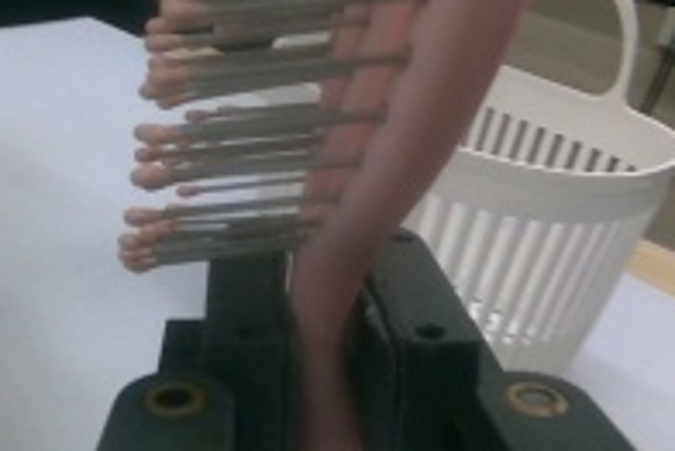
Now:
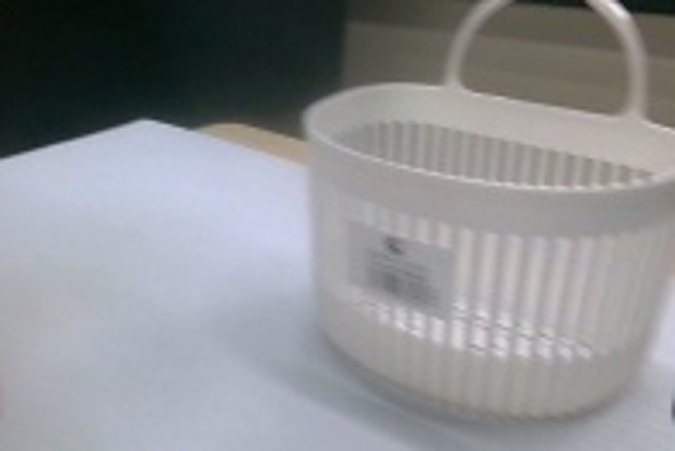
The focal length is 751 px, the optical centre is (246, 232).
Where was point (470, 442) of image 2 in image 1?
hidden
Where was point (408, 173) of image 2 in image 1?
hidden
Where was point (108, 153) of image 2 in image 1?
[48, 47]
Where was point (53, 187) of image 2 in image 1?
out of view
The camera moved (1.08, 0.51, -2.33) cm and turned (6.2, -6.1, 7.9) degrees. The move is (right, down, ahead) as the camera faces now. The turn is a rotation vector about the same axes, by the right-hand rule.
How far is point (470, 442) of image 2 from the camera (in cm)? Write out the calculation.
In image 1: hidden, so can't triangulate
Estimated depth ~ 28.3 cm
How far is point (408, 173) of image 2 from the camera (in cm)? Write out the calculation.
In image 1: hidden, so can't triangulate
Estimated depth ~ 26.8 cm
